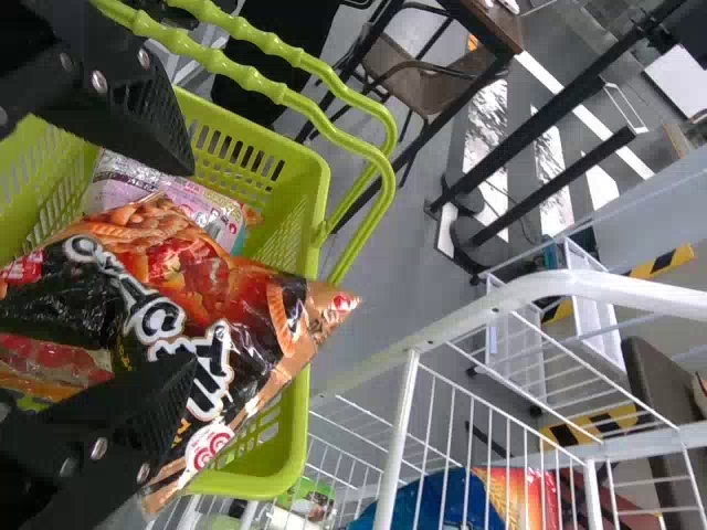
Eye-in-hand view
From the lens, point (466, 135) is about 2.94 m away.
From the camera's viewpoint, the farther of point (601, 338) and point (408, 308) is point (408, 308).
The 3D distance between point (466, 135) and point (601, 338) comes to 1.80 m.
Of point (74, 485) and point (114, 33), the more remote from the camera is point (114, 33).
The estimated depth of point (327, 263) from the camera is 1.72 m.
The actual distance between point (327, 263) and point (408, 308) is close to 0.39 m.
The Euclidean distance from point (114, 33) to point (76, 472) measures 0.11 m.
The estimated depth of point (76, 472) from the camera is 0.10 m.
